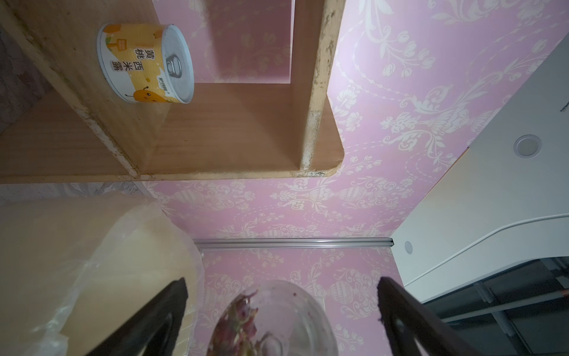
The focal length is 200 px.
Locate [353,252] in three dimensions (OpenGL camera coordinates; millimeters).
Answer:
(328, -336, -927)

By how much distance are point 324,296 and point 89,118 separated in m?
0.882

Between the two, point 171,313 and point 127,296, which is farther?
point 127,296

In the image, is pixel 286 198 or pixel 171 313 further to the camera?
pixel 286 198

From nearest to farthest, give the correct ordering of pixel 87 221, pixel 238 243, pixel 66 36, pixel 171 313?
pixel 171 313, pixel 87 221, pixel 66 36, pixel 238 243

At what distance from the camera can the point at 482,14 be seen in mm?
342

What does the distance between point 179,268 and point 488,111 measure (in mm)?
720

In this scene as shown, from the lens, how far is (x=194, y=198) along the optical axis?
683 mm

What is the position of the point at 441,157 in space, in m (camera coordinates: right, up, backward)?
(0.469, 0.047, -0.588)

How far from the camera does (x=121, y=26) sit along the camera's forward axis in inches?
7.80

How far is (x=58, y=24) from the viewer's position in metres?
0.154

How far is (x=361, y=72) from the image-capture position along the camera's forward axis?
40.4 cm

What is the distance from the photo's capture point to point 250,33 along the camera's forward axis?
344 millimetres

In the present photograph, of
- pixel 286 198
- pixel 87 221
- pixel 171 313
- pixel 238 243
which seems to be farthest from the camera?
pixel 238 243

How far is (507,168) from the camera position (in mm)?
1383

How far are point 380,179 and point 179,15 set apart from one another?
2.085 feet

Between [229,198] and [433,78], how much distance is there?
0.630m

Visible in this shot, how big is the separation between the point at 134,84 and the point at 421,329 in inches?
10.88

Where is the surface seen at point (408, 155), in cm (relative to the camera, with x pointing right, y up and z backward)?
(36.4, 5.2, -57.5)

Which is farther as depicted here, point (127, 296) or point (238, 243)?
point (238, 243)

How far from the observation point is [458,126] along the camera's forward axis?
1.668 feet

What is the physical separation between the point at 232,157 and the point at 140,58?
0.132 m

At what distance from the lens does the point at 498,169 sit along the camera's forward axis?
1444 mm
